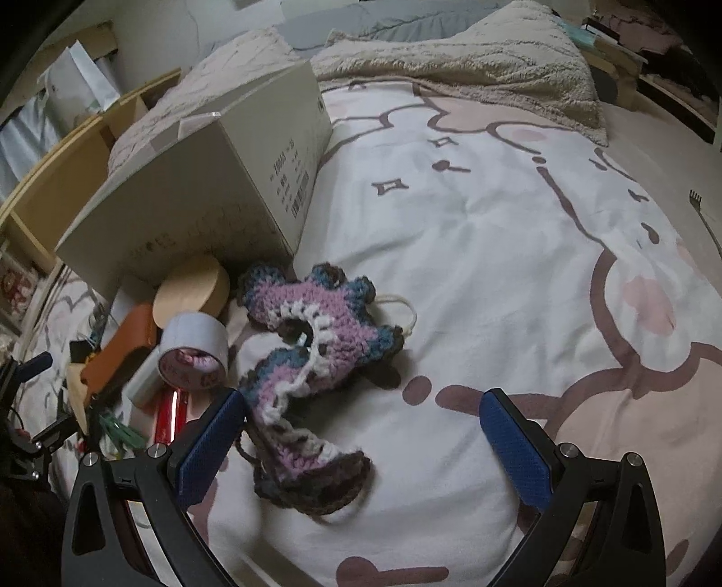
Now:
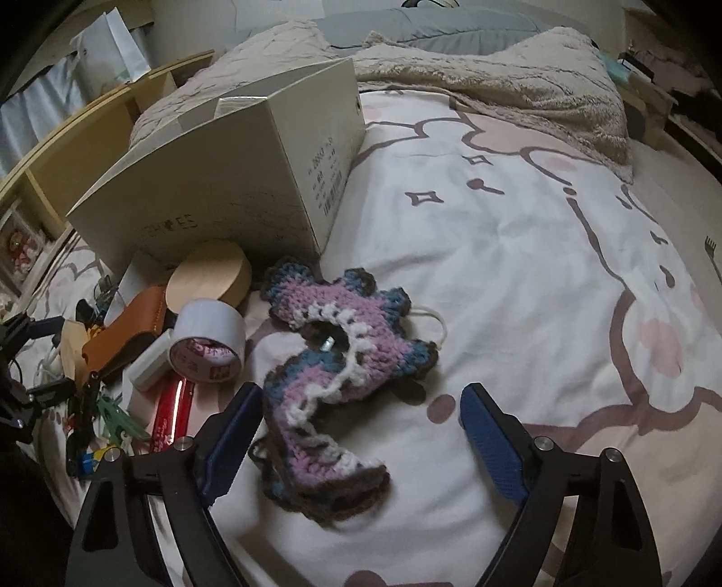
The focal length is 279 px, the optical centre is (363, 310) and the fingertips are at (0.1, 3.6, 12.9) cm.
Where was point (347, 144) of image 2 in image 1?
[312, 145]
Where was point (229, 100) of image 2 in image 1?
[190, 120]
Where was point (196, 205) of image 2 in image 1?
[172, 224]
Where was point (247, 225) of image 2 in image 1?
[221, 237]
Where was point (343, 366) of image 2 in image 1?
[307, 360]
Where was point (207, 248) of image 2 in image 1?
[187, 263]
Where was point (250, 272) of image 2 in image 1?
[228, 280]
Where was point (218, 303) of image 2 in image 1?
[197, 314]
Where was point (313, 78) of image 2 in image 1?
[267, 88]
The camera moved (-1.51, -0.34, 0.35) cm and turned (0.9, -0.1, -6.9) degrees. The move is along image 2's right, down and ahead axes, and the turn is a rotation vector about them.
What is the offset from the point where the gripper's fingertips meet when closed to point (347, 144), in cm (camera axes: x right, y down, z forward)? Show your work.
Same point in image 1: (312, 145)
Lens distortion: too large to triangulate
Estimated depth ≈ 24.2 cm
Right of the camera ≈ -1.6 cm
Down from the camera ≈ -16.5 cm
From the fingertips = (right, down, depth) - fingertips = (-1.6, -16.5, 24.2) - (0.1, 3.6, 12.9) = (-1.7, -20.1, 11.3) cm
Would closing now pinch that exact spot? no
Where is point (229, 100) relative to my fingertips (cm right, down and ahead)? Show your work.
Same point in image 1: (190, 120)
Lens distortion: too large to triangulate
Estimated depth ≈ 14.1 cm
Right of the camera ≈ -9.7 cm
Down from the camera ≈ -15.3 cm
From the fingertips = (right, down, depth) - fingertips = (-9.7, -15.3, 14.1) - (0.1, 3.6, 12.9) = (-9.8, -18.9, 1.2) cm
Would closing now pinch that exact spot? no
